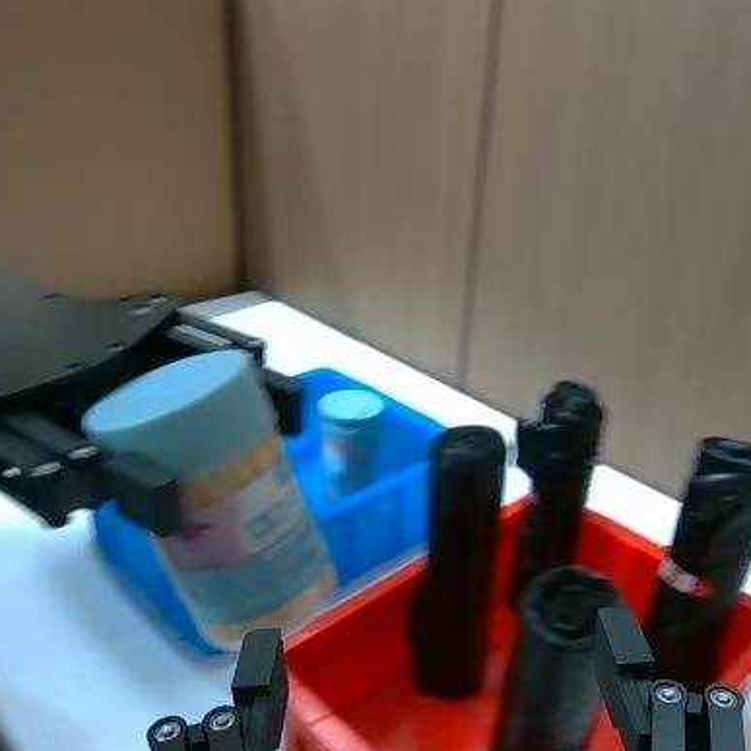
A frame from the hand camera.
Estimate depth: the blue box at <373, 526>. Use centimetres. 51.8 cm
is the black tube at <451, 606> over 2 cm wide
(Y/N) Y
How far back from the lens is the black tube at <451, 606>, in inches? 16.2 in
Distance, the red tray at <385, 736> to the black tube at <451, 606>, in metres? 0.082 m
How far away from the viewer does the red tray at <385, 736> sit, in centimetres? 41.9 cm
